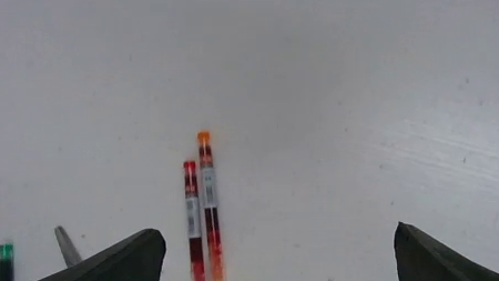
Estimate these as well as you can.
[request] Does the red pens near (195, 237) lie on the left-hand or right-hand side of the gripper?
[reply] left
[request] remaining gripper advance to the red pens near (195, 237)?
[reply] approximately 9.7 cm
